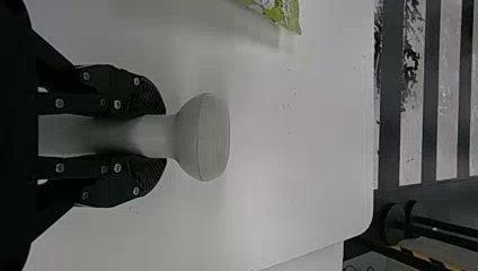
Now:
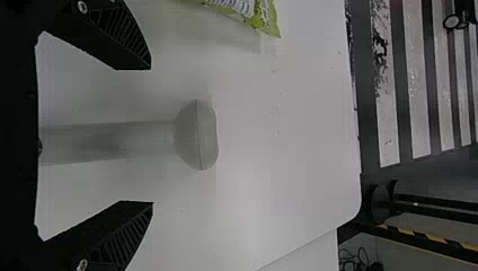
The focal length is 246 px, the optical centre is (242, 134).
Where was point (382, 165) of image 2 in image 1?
[401, 183]
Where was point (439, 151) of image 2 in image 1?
[466, 176]
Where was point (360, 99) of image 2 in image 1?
[383, 113]
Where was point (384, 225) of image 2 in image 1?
[398, 247]
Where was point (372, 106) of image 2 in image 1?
[396, 121]
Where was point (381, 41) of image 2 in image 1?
[413, 54]
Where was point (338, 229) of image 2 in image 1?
[345, 242]
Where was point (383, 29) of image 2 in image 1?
[416, 42]
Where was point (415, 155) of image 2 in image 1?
[439, 177]
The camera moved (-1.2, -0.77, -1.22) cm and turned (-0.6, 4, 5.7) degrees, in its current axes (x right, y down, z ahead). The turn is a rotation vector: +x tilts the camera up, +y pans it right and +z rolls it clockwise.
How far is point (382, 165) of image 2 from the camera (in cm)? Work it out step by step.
Match in image 1: (401, 183)
Lens distortion: small
With the camera's turn undone = (401, 183) rotated by (0.6, -4, -5.7) degrees = (381, 164)
Parallax in x = 381 − 382 = -1 px, too small to triangulate
Depth by eye ≈ 215.0 cm
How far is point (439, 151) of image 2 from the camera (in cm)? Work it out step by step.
Match in image 1: (466, 176)
Lens distortion: small
With the camera's turn undone = (466, 176) rotated by (0.6, -4, -5.7) degrees = (439, 151)
Parallax in x = 439 − 439 = 0 px, too small to triangulate
Depth by eye ≈ 306.0 cm
